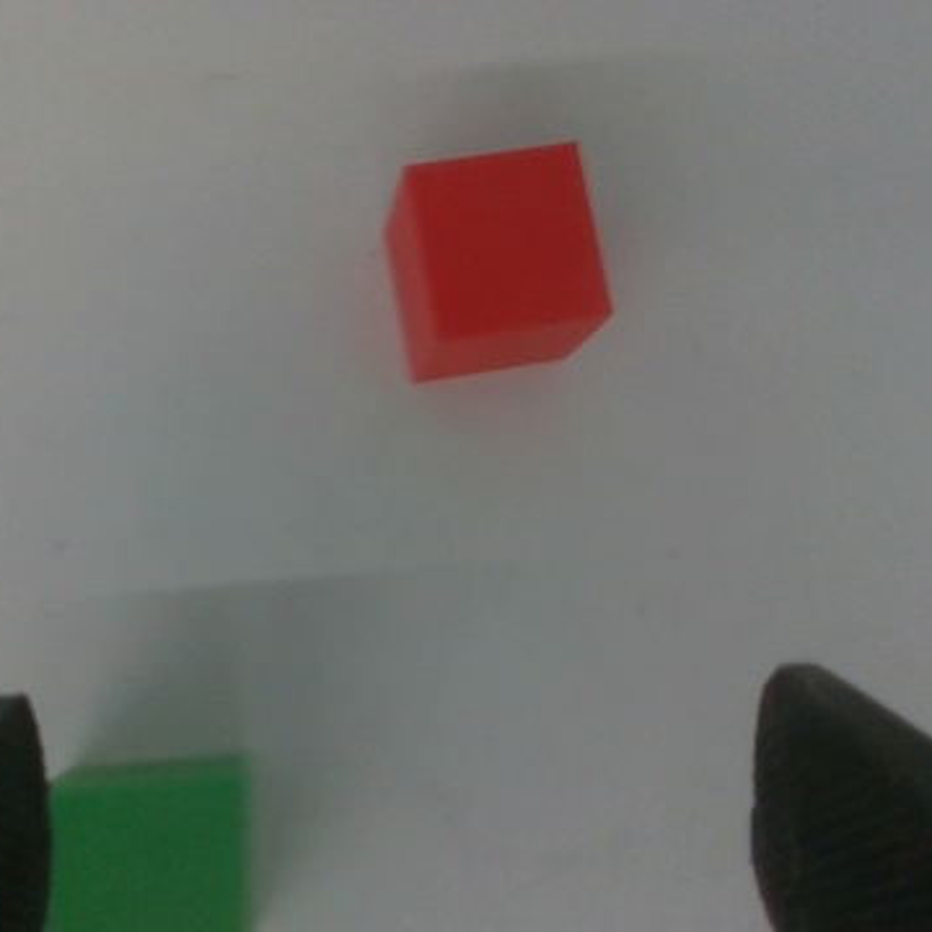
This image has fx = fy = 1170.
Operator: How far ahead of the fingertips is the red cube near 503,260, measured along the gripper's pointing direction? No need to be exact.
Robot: 21 centimeters.
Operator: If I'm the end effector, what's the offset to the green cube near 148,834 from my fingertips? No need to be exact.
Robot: Left 6 centimeters / down 11 centimeters / forward 13 centimeters.
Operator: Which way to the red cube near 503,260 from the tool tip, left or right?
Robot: Right.
